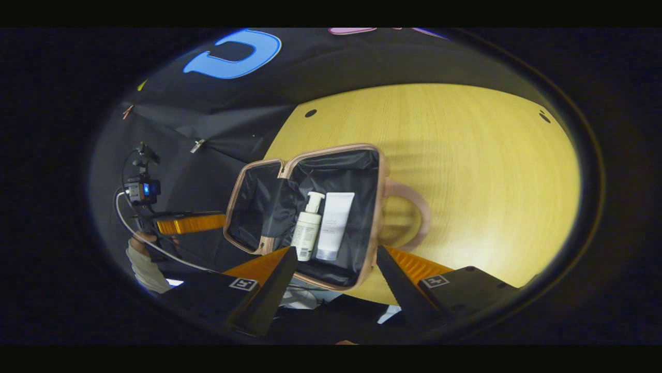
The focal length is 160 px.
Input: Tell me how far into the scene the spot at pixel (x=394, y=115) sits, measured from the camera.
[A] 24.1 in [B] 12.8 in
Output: B
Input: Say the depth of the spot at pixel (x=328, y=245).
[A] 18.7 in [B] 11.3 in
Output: B
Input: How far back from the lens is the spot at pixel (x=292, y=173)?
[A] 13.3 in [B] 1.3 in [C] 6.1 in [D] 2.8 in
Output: A
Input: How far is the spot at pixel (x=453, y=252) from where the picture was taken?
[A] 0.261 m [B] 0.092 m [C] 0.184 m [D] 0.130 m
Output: C
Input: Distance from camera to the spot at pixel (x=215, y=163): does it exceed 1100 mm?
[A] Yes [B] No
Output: B
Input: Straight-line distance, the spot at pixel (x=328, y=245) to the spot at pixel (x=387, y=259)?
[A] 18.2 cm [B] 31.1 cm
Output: A
